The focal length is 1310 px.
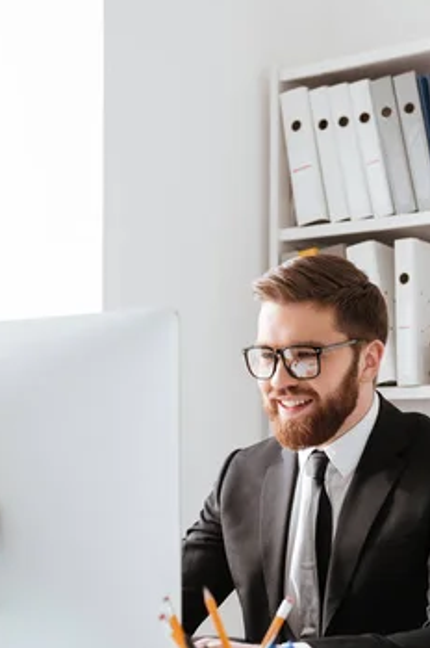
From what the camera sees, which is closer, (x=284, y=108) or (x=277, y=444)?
(x=277, y=444)

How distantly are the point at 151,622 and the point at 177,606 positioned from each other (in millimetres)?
33

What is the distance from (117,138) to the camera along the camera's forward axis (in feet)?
8.83

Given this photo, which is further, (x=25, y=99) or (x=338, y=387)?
(x=25, y=99)

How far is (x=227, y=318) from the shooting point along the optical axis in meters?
3.02

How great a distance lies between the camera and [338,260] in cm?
213

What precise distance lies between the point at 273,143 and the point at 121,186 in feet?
1.70

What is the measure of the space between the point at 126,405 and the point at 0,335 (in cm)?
20

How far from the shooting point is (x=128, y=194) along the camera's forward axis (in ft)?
8.93

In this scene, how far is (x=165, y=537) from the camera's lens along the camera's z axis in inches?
51.2

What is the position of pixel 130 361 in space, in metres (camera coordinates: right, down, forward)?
(-0.09, 0.04, 1.34)

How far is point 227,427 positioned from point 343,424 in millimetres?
956

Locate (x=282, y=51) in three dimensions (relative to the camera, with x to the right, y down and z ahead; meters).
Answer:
(0.17, -0.67, 3.21)

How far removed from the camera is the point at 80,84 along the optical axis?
2697 millimetres

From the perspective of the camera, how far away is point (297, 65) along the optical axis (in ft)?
10.4

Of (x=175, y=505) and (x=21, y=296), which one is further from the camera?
(x=21, y=296)

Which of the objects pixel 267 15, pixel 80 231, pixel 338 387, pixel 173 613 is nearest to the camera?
pixel 173 613

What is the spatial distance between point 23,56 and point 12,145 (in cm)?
19

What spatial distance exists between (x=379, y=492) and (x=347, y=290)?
1.08 feet

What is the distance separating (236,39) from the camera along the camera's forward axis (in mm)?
3059

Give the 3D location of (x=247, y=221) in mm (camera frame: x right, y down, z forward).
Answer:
(77, -240, 3081)

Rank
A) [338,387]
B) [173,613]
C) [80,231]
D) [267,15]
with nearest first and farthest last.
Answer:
[173,613] → [338,387] → [80,231] → [267,15]

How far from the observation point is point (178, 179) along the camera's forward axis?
2867 mm
